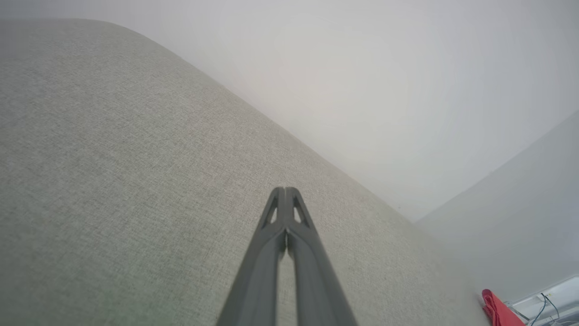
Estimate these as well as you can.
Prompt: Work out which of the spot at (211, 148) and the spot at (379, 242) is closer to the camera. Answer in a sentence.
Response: The spot at (211, 148) and the spot at (379, 242) differ in depth, and the closer of them is the spot at (211, 148).

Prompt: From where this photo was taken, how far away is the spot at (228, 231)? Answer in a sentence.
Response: Relative to the camera, the spot at (228, 231) sits at a depth of 210 mm.

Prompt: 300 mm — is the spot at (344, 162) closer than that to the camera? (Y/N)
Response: N

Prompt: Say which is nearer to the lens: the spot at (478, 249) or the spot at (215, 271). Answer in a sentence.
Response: Measured from the camera, the closer of the spot at (478, 249) and the spot at (215, 271) is the spot at (215, 271).

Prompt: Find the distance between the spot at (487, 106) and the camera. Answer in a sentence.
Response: From the lens, the spot at (487, 106) is about 584 mm away.

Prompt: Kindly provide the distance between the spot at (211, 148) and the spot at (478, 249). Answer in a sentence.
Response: The estimated distance from the spot at (478, 249) to the spot at (211, 148) is 1099 mm.

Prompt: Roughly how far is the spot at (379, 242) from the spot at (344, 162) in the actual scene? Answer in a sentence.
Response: The distance from the spot at (379, 242) to the spot at (344, 162) is 368 mm.

